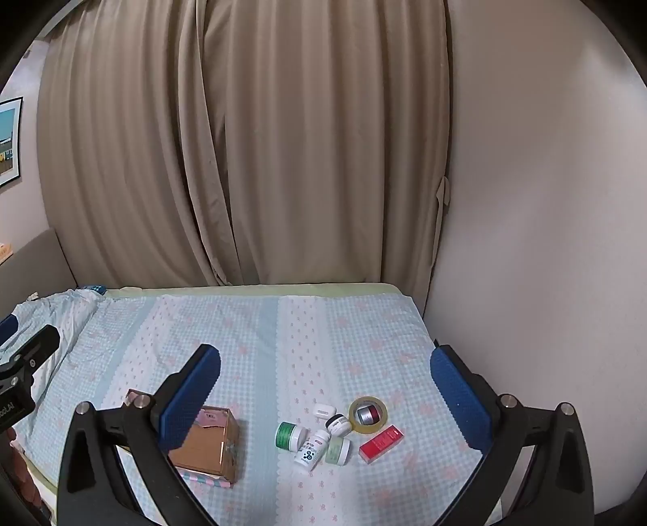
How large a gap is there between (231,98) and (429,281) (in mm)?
1113

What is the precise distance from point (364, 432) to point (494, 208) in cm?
76.0

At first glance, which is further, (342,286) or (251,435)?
(342,286)

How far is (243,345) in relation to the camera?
75.7 centimetres

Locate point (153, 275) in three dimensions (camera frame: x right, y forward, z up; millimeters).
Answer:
(-832, 996, 2)

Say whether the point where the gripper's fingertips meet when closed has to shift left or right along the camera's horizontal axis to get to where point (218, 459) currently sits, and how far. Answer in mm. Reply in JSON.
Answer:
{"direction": "left", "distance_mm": 246}

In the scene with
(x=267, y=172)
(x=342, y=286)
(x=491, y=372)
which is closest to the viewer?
(x=491, y=372)

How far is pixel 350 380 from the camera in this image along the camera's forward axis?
2.179 feet

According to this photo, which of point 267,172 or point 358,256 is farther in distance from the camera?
point 358,256

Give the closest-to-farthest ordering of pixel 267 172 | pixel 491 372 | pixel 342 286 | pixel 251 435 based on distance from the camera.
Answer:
pixel 251 435
pixel 491 372
pixel 267 172
pixel 342 286

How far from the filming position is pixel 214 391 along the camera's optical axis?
0.602 m

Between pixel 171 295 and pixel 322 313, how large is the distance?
26.63 inches

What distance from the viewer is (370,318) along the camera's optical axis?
886mm

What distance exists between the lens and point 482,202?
708mm

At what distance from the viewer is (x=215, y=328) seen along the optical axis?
2.653 feet

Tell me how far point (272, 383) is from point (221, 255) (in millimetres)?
635

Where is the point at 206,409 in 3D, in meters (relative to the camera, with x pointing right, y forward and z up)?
(-0.277, 0.473, -0.310)

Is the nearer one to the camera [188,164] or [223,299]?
[188,164]

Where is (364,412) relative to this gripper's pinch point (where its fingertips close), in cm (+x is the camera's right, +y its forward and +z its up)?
(9.1, 40.2, -29.0)

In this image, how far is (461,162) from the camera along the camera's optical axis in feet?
2.567

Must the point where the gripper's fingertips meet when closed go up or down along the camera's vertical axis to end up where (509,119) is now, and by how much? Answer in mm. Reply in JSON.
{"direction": "up", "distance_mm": 512}

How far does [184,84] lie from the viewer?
1.905ft

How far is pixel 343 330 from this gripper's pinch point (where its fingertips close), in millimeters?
719

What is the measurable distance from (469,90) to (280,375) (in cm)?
118.8

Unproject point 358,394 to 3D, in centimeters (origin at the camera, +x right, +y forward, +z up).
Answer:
(9.0, 62.3, -32.1)

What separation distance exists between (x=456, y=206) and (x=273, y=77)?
0.845 meters

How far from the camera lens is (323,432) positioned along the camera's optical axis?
51.0cm
